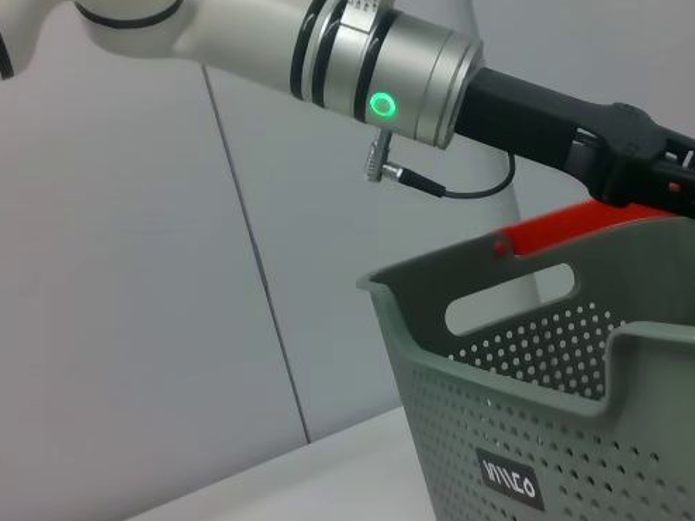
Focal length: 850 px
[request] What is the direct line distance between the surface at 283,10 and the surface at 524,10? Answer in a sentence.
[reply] From the surface at 283,10 to the surface at 524,10 it is 384 mm.
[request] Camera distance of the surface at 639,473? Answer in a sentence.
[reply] Measured from the camera, the surface at 639,473 is 320 mm away.
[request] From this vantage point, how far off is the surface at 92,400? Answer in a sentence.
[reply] The z-distance from the camera to the surface at 92,400 is 830 mm.
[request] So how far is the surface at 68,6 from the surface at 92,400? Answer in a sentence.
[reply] Measured in 3D, the distance from the surface at 68,6 to the surface at 92,400 is 367 mm.
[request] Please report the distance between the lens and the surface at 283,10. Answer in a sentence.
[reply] Along the camera's viewing axis, the surface at 283,10 is 491 mm out.
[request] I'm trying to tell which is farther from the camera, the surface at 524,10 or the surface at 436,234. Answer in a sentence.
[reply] Of the surface at 524,10 and the surface at 436,234, the more remote from the camera is the surface at 436,234.
